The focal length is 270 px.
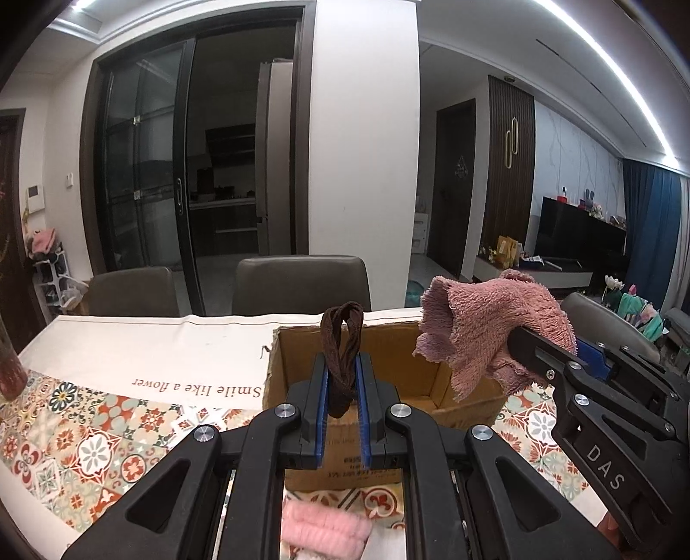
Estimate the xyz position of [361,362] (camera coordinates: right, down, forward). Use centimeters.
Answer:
(0.8, 3.0, 11.1)

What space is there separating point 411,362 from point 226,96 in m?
3.751

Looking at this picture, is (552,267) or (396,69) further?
(552,267)

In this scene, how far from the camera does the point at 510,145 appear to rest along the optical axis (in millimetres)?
1891

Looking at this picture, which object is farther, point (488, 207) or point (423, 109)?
point (423, 109)

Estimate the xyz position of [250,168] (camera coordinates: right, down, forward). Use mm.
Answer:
(-1220, -1666, 3126)

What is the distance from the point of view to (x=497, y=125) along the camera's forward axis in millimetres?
1861

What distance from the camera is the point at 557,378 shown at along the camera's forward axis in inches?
3.32

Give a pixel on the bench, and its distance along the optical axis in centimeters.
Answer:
(129, 353), 44.9 centimeters

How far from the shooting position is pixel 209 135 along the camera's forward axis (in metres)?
2.707

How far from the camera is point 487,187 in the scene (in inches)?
85.10

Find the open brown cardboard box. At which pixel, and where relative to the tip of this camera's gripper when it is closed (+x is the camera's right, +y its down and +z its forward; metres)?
[469, 409], offset (0.114, 0.068, 0.069)

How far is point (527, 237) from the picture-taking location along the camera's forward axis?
94.96 inches

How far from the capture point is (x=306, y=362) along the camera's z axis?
335mm

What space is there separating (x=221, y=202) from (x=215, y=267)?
2.755 feet

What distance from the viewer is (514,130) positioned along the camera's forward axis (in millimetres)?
1816

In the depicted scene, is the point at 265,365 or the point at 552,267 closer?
the point at 265,365

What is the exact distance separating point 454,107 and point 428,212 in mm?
1556

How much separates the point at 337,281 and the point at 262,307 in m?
0.214

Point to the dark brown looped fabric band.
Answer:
(340, 344)
